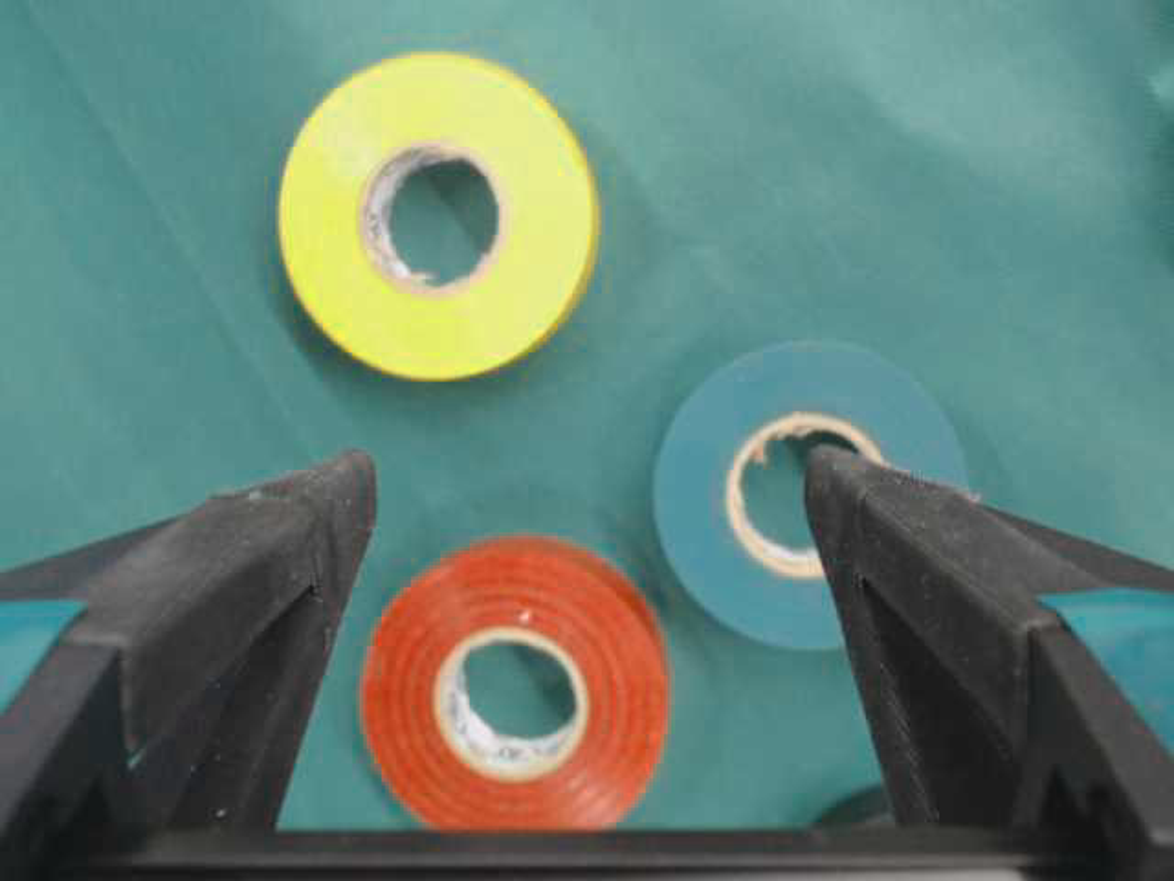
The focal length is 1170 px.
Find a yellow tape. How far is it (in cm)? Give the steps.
Pixel: (413, 111)
Edges: (372, 66), (499, 363)
Size in the image = √((499 - 372)² + (363 - 66)²) = 323 px
True size ≈ 7.6 cm
Distance from the camera = focal length × true size / size in the image = 1170 × 7.6 / 323 = 27.5 cm
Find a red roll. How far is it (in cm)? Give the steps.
Pixel: (540, 591)
Edges: (362, 682), (668, 682)
Size in the image = 668 - 362 = 306 px
True size ≈ 7.5 cm
Distance from the camera = focal length × true size / size in the image = 1170 × 7.5 / 306 = 28.7 cm
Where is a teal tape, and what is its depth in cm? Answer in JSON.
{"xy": [837, 380], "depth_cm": 26.5}
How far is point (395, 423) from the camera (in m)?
0.299
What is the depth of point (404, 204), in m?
0.294
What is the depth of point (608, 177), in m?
0.287
